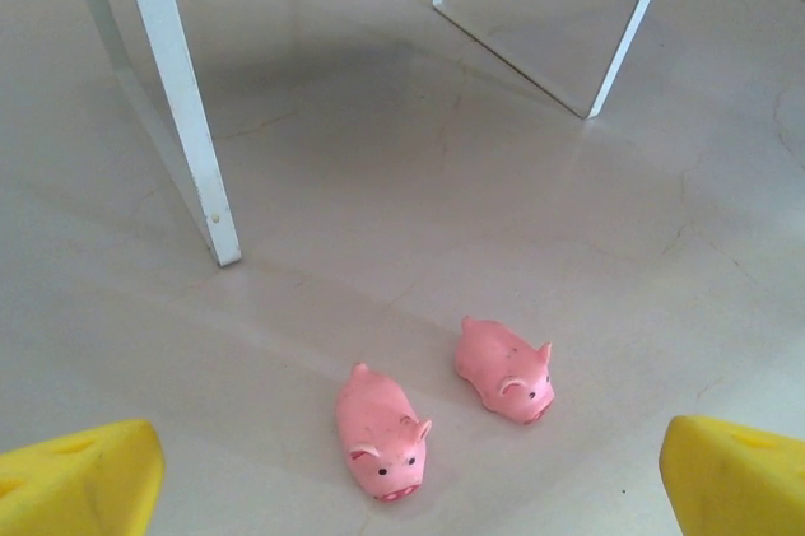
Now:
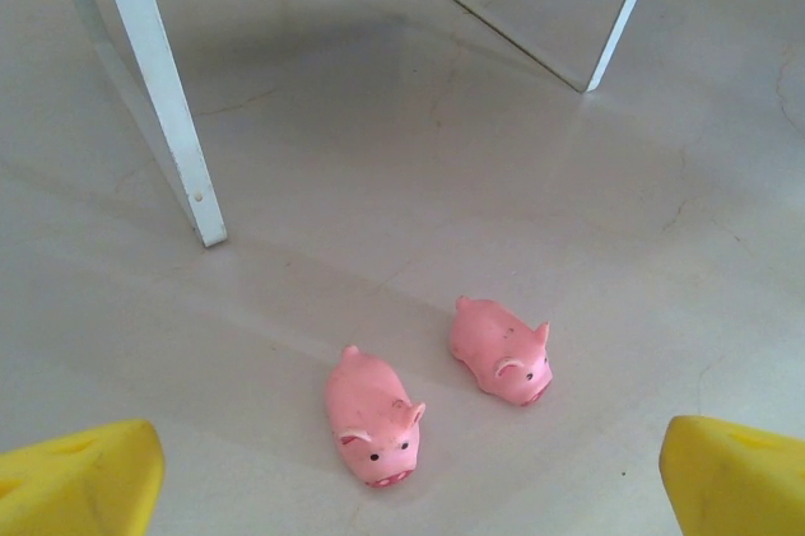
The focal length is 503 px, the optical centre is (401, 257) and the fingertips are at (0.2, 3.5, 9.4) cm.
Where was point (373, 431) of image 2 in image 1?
[381, 446]
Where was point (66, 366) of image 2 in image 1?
[86, 380]
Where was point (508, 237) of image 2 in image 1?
[512, 259]
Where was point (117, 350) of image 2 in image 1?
[136, 366]
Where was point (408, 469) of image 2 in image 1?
[414, 483]
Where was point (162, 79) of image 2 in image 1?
[186, 104]
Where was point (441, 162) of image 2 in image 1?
[447, 186]
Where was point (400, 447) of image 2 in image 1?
[407, 462]
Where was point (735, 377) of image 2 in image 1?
[733, 397]
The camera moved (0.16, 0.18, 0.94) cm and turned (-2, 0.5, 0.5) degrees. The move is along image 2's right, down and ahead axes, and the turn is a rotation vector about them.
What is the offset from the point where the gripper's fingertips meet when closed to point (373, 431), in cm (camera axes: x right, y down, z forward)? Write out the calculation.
Same point in image 1: (381, 446)
Lens distortion: small
Without the rotation = (381, 446) rotated by (2, -0.5, -0.5) degrees = (378, 426)
Parallax in x = 378 − 373 = 5 px, too small to triangulate
Depth by eye ≈ 17.2 cm
Right of the camera = (x − centre x) × depth ÷ focal length = (373 − 401) × 17.2 ÷ 503 = -1.0 cm
Down from the camera = (y − centre y) × depth ÷ focal length = (431 − 257) × 17.2 ÷ 503 = 5.9 cm
Offset = (right, down, depth) − fingertips = (-1.0, 5.9, 17.2) − (0.2, 3.5, 9.4) = (-1.2, 2.4, 7.8) cm
Would the fingertips close on that exact spot? no
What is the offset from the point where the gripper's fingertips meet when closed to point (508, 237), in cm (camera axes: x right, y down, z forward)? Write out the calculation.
Same point in image 1: (512, 259)
Lens distortion: small
Without the rotation = (512, 259) rotated by (2, -0.5, -0.5) degrees = (507, 241)
Parallax in y = 241 − 237 = 4 px, too small to triangulate
Depth by eye ≈ 26.9 cm
Right of the camera = (x − centre x) × depth ÷ focal length = (508 − 401) × 26.9 ÷ 503 = 5.7 cm
Down from the camera = (y − centre y) × depth ÷ focal length = (237 − 257) × 26.9 ÷ 503 = -1.1 cm
Offset = (right, down, depth) − fingertips = (5.7, -1.1, 26.9) − (0.2, 3.5, 9.4) = (5.5, -4.6, 17.5) cm
Would the fingertips close on that exact spot? no
